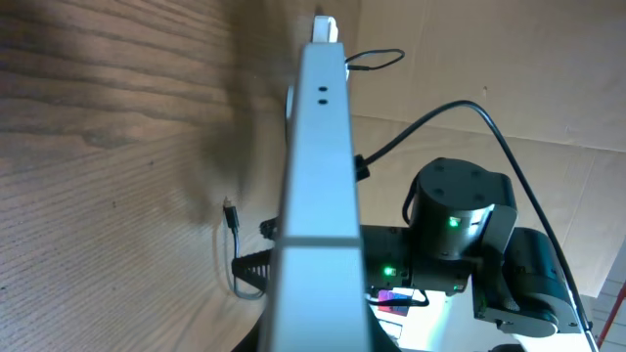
Q1. Can you tell how far the surface at (494,143) is from the camera?
(A) 34.5 inches
(B) 55.7 inches
A1. (A)

Q2. What is the depth value of the surface at (79,115)?
(A) 11.8 inches
(B) 3.7 inches
(C) 6.6 inches
A2. (C)

Q3. The surface at (551,154) from the surface at (157,198), distance?
(A) 146.9 inches
(B) 38.1 inches
(C) 93.7 inches
(D) 59.8 inches
A3. (B)

